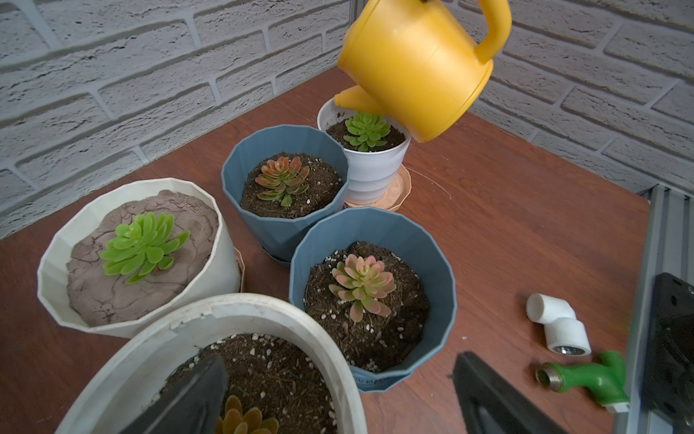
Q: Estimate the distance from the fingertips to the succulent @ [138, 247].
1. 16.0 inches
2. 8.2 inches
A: 2
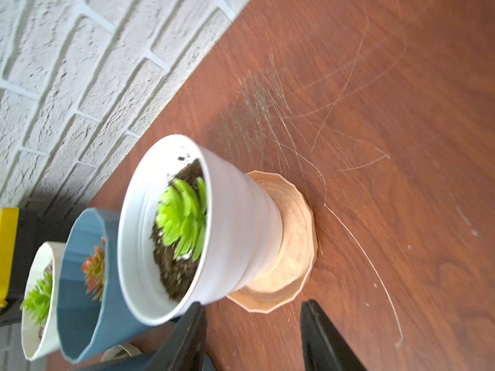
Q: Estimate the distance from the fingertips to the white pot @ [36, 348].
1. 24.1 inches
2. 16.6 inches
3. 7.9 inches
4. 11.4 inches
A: 2
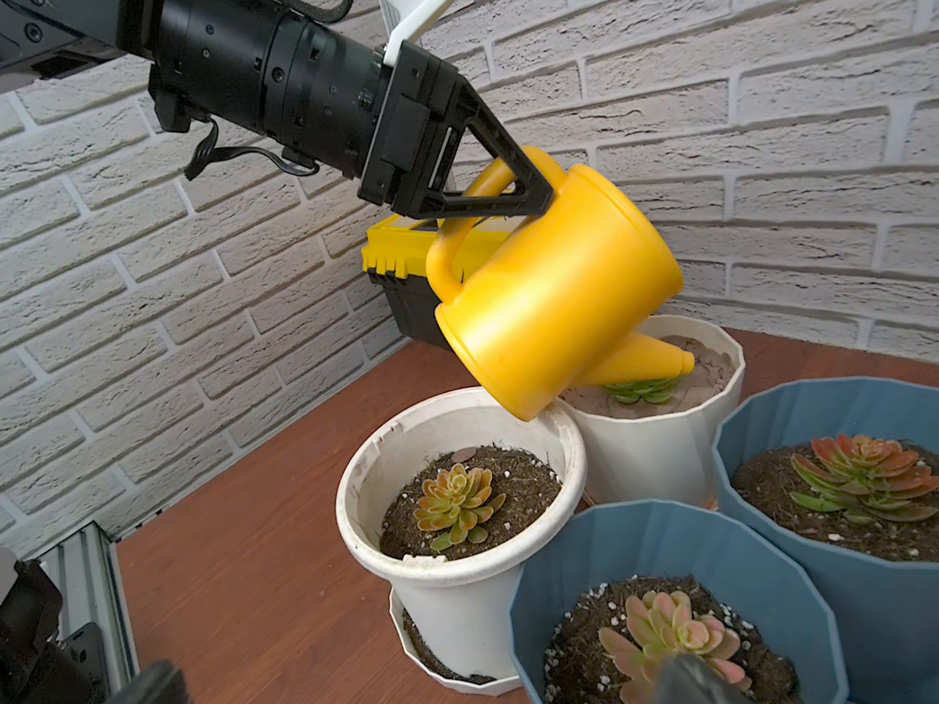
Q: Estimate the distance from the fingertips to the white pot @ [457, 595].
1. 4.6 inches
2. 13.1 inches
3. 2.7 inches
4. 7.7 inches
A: 4
